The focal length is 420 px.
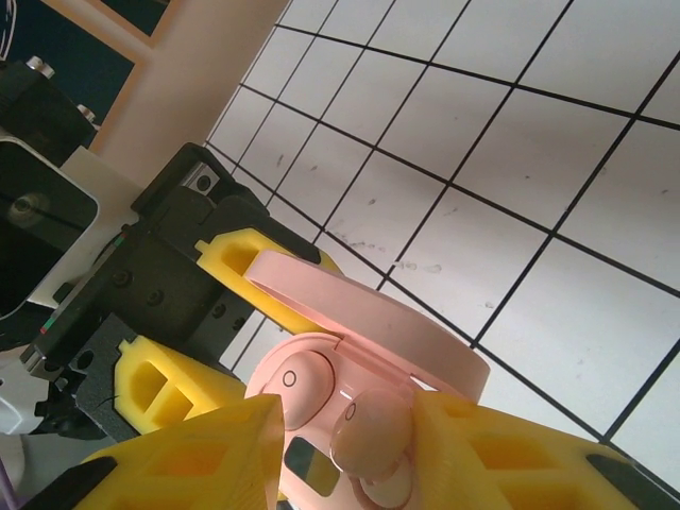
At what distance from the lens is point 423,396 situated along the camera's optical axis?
0.085m

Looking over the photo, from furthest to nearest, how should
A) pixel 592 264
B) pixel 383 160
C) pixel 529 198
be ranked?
pixel 383 160 > pixel 529 198 > pixel 592 264

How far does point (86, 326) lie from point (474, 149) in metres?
0.328

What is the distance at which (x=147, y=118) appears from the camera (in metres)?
0.640

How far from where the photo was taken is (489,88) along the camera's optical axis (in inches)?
14.75

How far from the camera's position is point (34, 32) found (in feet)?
1.705

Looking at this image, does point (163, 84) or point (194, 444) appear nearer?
point (194, 444)

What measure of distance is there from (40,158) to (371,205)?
0.338m

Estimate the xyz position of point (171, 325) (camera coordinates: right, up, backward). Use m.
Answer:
(-0.064, -0.025, -0.158)

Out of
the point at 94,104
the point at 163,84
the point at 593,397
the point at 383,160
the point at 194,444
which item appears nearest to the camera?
the point at 194,444

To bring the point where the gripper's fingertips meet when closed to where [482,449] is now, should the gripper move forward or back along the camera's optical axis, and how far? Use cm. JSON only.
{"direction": "back", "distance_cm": 2.4}

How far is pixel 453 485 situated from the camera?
0.207 ft

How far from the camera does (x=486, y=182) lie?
0.351 meters

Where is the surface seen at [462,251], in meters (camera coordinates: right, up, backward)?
(0.102, 0.007, -0.346)

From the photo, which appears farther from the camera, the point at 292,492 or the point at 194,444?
the point at 292,492

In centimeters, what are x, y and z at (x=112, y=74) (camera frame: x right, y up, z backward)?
(-32.2, 26.1, -58.9)

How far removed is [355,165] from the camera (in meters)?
0.444

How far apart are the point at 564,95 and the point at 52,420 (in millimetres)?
531

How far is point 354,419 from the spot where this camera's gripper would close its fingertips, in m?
0.003

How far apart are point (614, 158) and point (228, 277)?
0.973ft

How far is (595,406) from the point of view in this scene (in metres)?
0.264

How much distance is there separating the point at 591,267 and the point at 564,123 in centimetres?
11.8

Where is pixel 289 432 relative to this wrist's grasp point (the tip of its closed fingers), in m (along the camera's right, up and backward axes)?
(-0.015, -0.010, -0.013)

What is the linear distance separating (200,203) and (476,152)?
0.290m

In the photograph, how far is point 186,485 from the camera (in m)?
0.058

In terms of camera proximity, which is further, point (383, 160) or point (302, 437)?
point (383, 160)

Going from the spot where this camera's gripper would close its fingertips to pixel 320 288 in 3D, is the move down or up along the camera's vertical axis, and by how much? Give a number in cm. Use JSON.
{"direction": "up", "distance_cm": 2.9}
